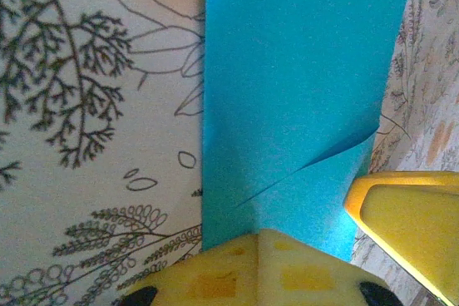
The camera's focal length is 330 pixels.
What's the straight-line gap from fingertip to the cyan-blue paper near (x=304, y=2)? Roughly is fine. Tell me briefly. Approximately 68 mm.
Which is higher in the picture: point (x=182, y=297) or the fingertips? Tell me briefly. In the picture, the fingertips appear higher than point (x=182, y=297).
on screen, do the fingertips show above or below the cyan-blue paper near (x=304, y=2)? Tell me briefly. In the camera image, the fingertips are below the cyan-blue paper near (x=304, y=2).
